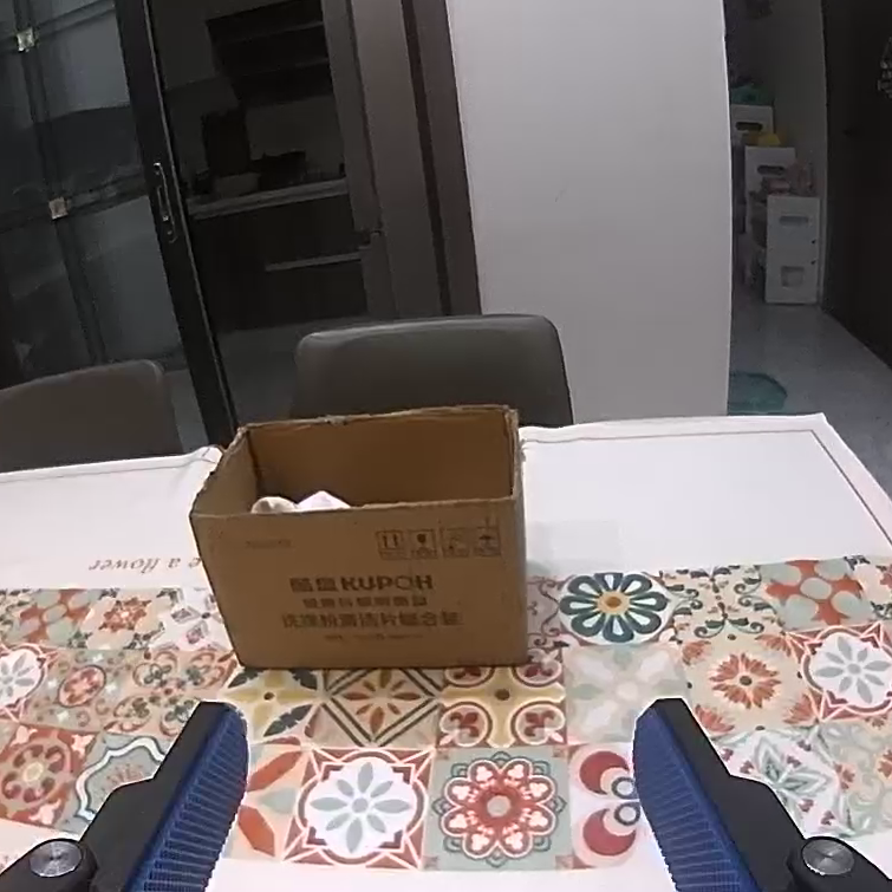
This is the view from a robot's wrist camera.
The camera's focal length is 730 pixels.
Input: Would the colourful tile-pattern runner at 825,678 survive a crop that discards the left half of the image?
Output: yes
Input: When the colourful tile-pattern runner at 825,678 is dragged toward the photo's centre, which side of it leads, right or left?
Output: left
